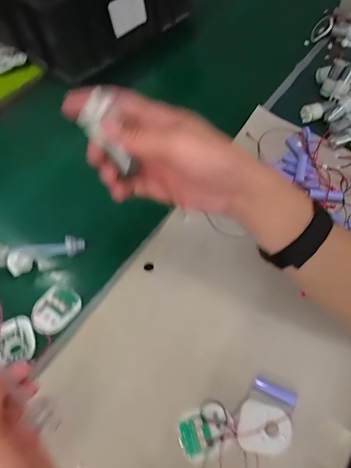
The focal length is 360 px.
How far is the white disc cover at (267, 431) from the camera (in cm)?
38.3
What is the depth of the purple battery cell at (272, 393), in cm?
40.2
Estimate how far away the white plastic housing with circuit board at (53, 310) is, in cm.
45.4
